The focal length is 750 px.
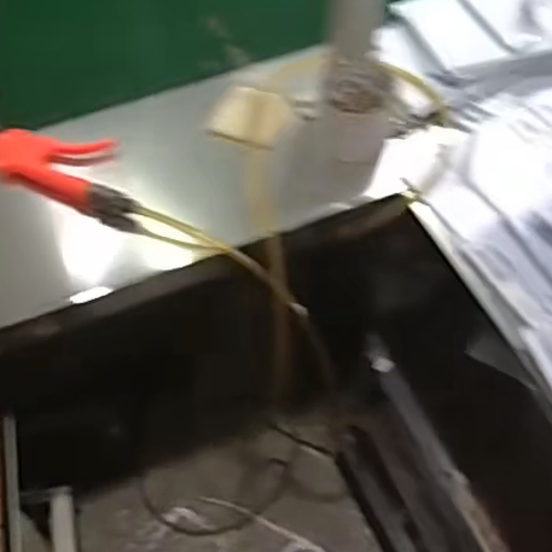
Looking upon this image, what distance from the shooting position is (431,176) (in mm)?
809

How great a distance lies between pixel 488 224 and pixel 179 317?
0.694 metres

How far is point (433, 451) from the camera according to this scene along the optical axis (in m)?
0.965

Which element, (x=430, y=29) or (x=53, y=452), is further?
(x=53, y=452)

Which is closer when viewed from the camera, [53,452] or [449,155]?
[449,155]

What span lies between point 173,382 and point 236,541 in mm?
301

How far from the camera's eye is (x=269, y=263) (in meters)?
0.765

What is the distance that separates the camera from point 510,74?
867mm

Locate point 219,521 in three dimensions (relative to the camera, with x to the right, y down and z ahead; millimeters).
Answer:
(-100, 433, 1299)

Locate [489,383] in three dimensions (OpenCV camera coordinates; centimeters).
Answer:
(27.4, 13.9, 97.4)

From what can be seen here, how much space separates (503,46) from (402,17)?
0.118m

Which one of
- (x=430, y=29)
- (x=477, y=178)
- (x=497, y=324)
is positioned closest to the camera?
(x=497, y=324)

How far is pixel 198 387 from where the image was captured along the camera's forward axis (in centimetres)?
134.7

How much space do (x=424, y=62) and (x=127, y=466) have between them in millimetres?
853

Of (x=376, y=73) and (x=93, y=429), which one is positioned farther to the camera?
(x=93, y=429)

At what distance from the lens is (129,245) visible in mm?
992

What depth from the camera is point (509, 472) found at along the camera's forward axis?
0.955m

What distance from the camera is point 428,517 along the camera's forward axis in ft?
3.908

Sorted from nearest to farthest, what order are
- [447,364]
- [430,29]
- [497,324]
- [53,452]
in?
1. [497,324]
2. [430,29]
3. [447,364]
4. [53,452]

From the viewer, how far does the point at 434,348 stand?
1050 mm

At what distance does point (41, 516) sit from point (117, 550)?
15.3 cm

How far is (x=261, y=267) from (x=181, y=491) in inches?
27.77

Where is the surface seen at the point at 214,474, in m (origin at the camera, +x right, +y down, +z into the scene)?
(-0.112, 0.361, 1.343)
